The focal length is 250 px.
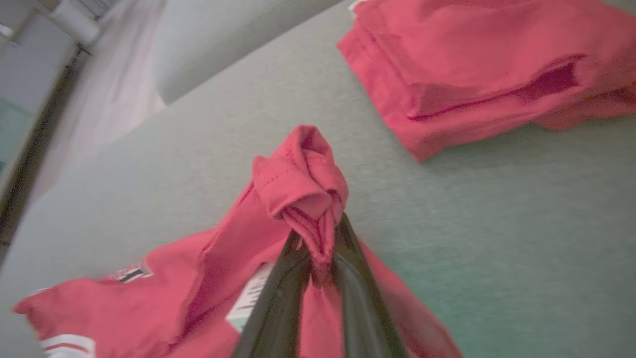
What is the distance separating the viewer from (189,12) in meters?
0.516

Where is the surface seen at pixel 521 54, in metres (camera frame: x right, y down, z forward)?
(0.118, -0.083, 0.136)

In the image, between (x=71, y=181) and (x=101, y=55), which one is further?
(x=101, y=55)

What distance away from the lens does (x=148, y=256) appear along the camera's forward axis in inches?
8.27

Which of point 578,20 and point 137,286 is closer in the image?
point 578,20

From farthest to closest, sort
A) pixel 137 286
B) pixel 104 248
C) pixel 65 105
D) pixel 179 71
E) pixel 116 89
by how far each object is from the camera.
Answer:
1. pixel 65 105
2. pixel 116 89
3. pixel 179 71
4. pixel 104 248
5. pixel 137 286

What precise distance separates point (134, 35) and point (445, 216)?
263.9cm

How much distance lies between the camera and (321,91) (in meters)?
0.232

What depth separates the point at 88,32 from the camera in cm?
235.1

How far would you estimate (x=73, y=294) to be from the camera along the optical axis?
0.250 meters

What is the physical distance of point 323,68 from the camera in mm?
245

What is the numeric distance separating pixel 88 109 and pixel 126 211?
2.081 metres

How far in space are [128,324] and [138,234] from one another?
0.307ft

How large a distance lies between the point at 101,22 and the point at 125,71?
6.483 ft

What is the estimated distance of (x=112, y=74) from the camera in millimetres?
1733

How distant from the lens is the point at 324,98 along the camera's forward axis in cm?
22.7

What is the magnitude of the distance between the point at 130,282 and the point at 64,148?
2.133m

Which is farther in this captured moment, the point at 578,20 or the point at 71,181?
the point at 71,181

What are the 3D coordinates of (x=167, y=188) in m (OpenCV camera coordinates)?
(-0.168, -0.012, 0.271)

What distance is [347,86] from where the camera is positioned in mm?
221

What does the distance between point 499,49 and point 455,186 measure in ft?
0.280

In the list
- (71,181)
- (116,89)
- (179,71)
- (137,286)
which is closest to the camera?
(137,286)

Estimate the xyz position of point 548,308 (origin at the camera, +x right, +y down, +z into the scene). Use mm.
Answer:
(120, 57, 122)
